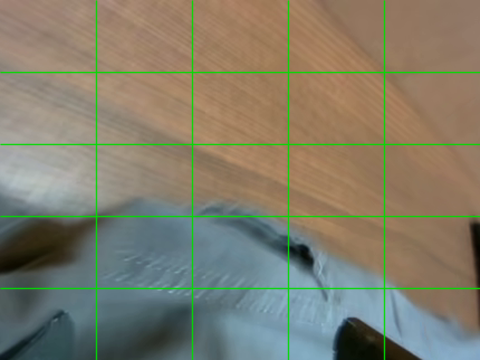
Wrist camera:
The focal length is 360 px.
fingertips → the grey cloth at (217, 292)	7.5 centimeters
